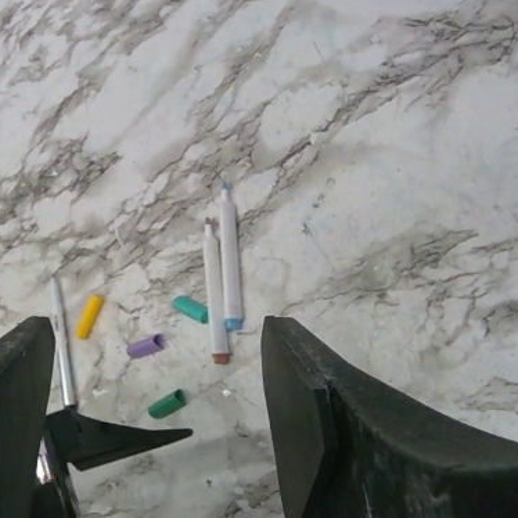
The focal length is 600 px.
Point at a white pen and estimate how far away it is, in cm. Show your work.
Position in the image: (227, 227)
Edges: (226, 183), (234, 329)
Span in pixels = sqrt((234 - 226)^2 + (329 - 183)^2) = 146 px
Physical span ≈ 11.2 cm
Distance = focal length * physical span / span in pixels = 600 * 11.2 / 146 = 46.0 cm
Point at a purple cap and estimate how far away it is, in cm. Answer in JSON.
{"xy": [150, 345], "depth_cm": 47.8}
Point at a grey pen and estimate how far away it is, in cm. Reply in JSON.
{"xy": [57, 294], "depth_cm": 56.4}
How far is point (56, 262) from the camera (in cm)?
57.4
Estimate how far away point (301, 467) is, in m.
0.105
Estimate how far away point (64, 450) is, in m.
0.299
